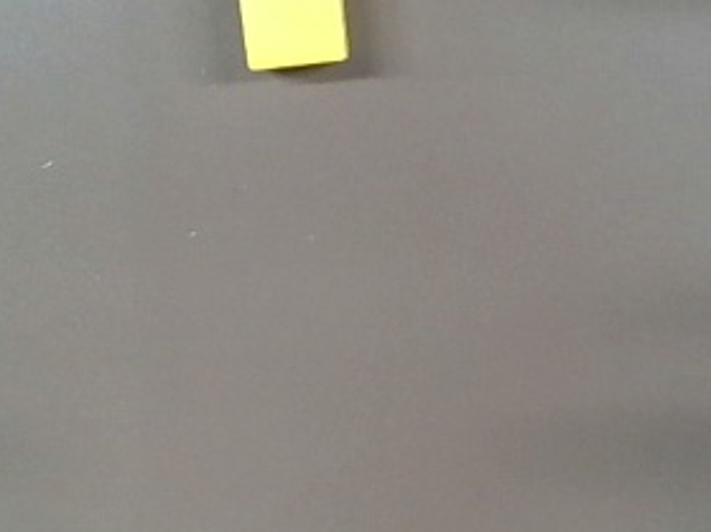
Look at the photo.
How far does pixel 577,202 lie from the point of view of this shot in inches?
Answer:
21.9 in
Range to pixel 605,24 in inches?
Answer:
21.0 in
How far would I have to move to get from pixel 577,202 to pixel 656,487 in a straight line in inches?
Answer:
7.2 in
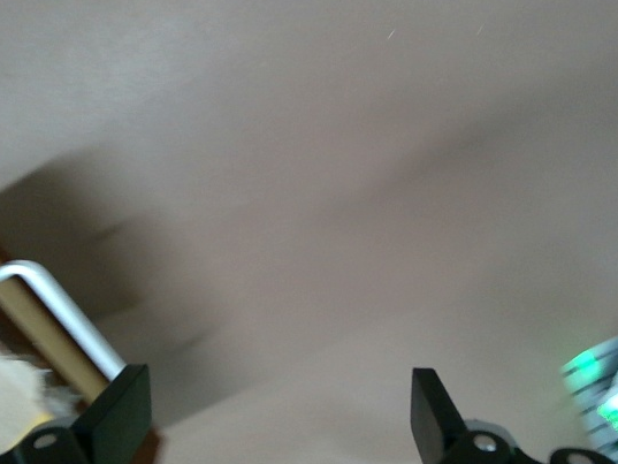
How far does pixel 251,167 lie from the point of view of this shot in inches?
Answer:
18.9 in
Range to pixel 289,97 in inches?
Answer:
17.9 in
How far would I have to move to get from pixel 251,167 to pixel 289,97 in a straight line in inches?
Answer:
3.3 in
